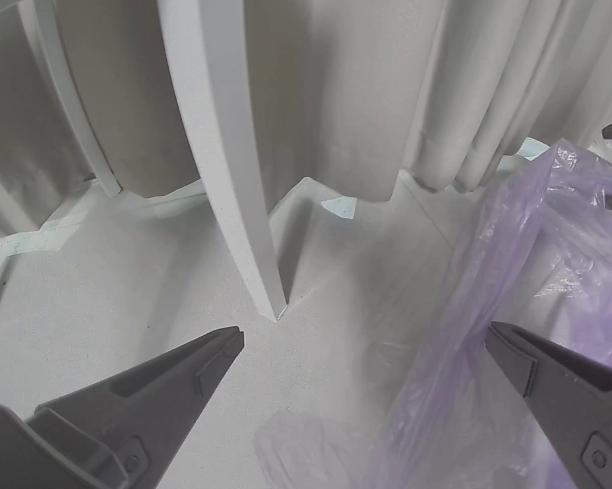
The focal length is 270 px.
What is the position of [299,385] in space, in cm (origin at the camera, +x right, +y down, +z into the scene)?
(-1.1, 15.6, 28.4)

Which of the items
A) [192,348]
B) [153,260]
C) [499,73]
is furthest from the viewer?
[153,260]

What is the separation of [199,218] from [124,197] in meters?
0.16

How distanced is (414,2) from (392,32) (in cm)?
3.9

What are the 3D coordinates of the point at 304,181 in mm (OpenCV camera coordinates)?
(-4, -110, 459)

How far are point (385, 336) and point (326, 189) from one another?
25.6 centimetres

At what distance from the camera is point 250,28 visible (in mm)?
187

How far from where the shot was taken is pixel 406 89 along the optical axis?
24.5 centimetres

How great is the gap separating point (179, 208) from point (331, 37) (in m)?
0.34

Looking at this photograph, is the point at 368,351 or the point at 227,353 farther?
the point at 368,351

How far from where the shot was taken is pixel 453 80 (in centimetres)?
27.5

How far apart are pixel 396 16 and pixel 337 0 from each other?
6.8cm

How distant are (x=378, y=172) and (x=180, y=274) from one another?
30.9 centimetres

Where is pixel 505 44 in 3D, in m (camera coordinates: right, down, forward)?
(0.237, -0.240, 0.204)

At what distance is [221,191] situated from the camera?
0.487ft

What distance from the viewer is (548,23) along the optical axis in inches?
6.35

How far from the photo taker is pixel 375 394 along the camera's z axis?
0.898 ft

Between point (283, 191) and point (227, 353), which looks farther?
point (283, 191)

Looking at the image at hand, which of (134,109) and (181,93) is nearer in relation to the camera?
(181,93)

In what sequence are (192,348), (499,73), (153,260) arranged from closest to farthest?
(192,348)
(499,73)
(153,260)

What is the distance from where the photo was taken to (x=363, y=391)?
0.28 metres

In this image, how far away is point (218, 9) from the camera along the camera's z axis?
7.5 centimetres

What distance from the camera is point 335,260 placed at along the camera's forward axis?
14.67 inches
